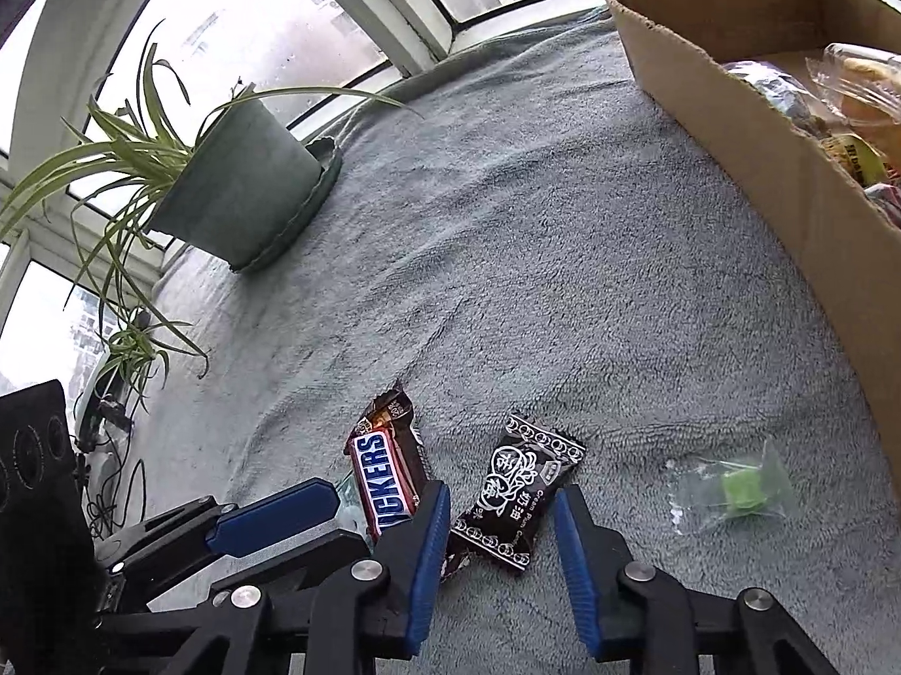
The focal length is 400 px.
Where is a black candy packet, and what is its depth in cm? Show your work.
Location: (533, 458)
Opposite edges: (486, 553), (549, 430)
Apparent size = sqrt((549 - 486)^2 + (553 - 430)^2) = 138 px
Physical size ≈ 4.7 cm
Distance from the camera = focal length * physical size / apparent size = 400 * 4.7 / 138 = 13.6 cm
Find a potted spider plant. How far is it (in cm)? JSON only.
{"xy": [234, 190], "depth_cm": 22.0}
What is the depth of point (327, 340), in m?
0.21
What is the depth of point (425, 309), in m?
0.18
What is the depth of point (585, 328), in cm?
14.2
